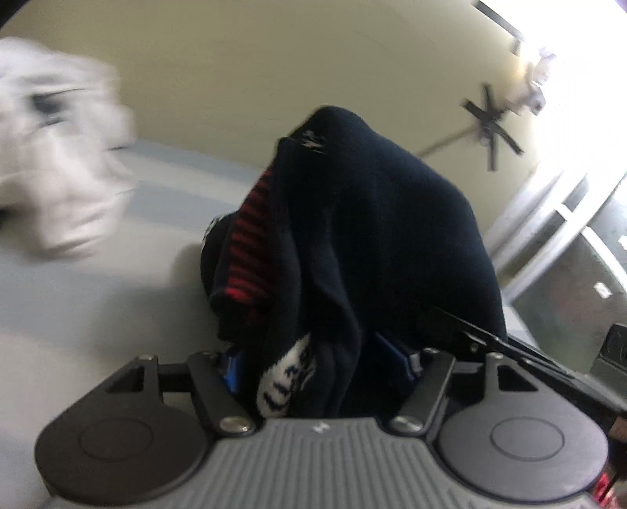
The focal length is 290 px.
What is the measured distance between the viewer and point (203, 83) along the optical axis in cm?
30.7

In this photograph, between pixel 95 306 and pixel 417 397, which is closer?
pixel 417 397

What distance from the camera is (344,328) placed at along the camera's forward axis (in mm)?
107

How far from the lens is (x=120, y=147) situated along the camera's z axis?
0.278 meters

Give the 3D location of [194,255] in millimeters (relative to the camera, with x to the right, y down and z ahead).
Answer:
(-104, -12, 224)

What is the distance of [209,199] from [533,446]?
0.323 m

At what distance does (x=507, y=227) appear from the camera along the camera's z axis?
0.653 meters

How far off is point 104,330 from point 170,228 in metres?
0.118

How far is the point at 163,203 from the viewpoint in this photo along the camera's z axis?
25.1 cm

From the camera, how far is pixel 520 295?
61.2cm

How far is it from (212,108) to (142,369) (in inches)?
14.58

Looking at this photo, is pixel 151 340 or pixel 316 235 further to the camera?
pixel 151 340

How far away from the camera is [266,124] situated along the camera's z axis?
37.9 cm

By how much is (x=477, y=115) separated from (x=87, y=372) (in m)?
0.639

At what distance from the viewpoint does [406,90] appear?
38.8cm

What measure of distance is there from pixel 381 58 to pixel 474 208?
0.430 metres

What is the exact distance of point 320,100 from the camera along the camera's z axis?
0.373 m

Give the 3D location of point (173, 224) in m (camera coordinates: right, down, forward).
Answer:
(-0.134, -0.041, 0.237)

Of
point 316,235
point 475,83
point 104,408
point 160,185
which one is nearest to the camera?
point 104,408

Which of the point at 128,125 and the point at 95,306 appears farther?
the point at 128,125

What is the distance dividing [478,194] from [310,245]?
63.3cm

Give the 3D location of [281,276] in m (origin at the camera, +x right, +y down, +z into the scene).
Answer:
(-0.014, 0.002, 0.102)

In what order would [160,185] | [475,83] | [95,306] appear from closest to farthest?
1. [95,306]
2. [160,185]
3. [475,83]
